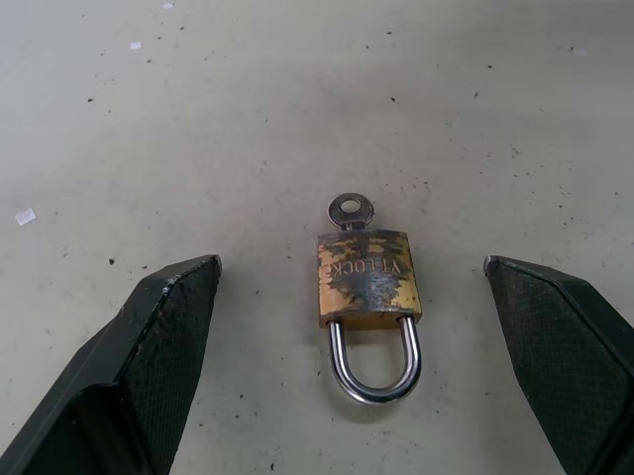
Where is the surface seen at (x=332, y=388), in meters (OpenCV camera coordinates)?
(0.003, 0.033, 0.086)

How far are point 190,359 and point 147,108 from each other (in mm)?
98

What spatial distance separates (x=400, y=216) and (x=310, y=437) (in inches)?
2.45

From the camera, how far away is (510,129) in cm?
13.2

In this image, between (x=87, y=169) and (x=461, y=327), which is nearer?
(x=461, y=327)

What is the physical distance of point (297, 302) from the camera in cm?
9.7

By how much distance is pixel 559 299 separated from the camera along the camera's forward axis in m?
0.071

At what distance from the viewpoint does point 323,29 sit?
167 millimetres

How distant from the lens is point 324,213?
0.113 meters

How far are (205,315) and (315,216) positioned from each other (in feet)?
0.134

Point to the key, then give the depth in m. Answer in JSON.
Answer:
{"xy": [350, 211], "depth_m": 0.112}

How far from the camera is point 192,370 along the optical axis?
0.084m

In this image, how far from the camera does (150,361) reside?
65 millimetres

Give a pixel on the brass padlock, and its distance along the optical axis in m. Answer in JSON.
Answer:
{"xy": [369, 292], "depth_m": 0.090}

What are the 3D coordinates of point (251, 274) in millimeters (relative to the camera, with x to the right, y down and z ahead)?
(-17, 9, 102)

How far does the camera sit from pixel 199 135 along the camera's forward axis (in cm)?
13.1

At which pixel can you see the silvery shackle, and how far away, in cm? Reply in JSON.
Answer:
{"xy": [374, 366], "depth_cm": 8.9}

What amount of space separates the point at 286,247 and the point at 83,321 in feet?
0.175

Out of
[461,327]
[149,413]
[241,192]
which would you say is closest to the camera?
[149,413]

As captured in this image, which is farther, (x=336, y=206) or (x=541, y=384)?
(x=336, y=206)
